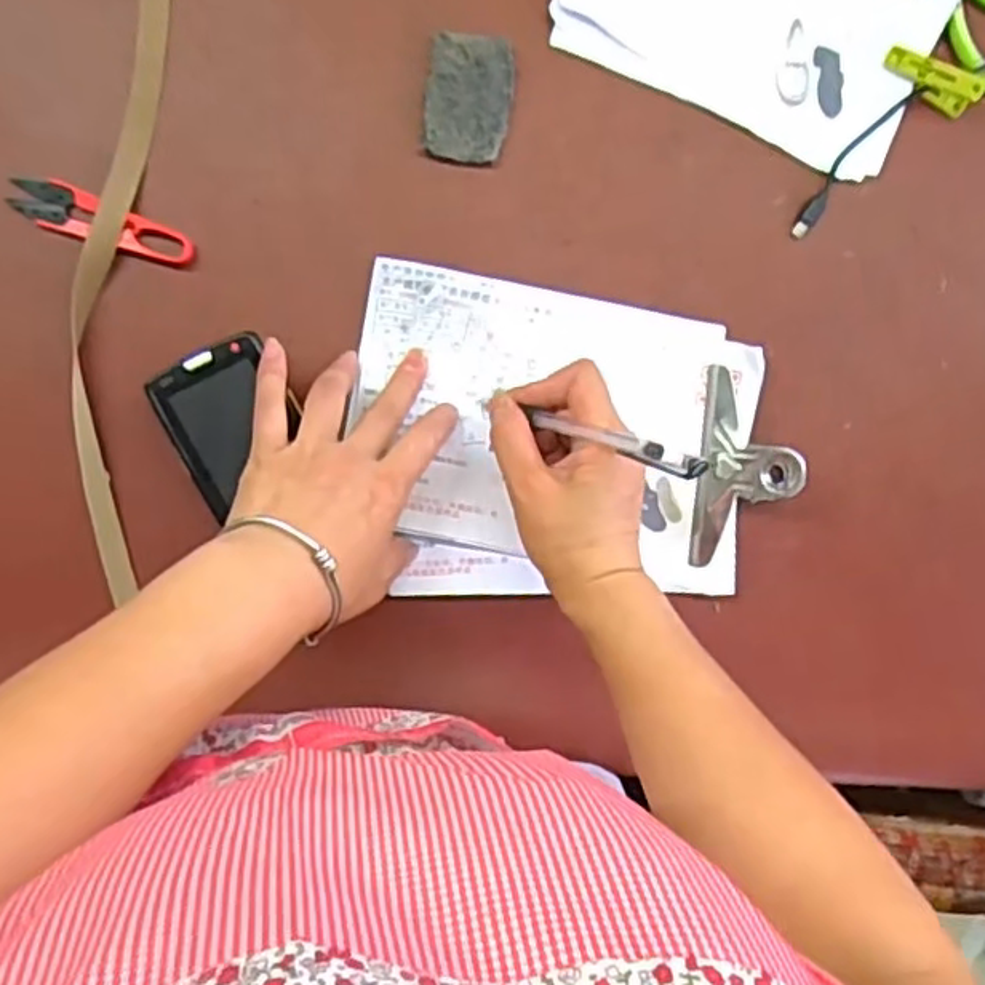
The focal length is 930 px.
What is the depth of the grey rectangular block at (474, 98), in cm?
52.3
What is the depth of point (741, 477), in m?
0.530
